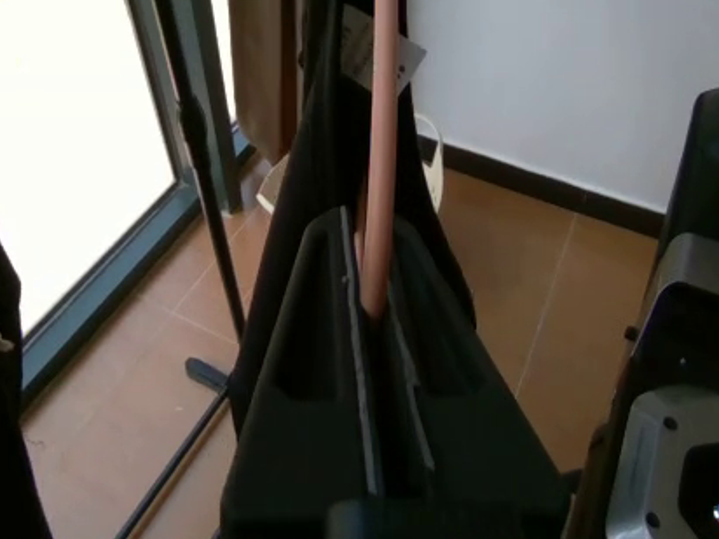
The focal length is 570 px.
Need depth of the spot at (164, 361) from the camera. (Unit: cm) About 130.5 centimeters from the camera.
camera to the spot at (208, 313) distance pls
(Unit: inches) 54.7 inches or so.
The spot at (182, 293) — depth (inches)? 56.1 inches, roughly.
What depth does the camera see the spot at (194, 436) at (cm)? Close to 118.9 centimeters.
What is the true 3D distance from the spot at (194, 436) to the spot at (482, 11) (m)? approx 1.126 meters
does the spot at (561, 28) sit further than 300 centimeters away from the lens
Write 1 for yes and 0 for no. 0
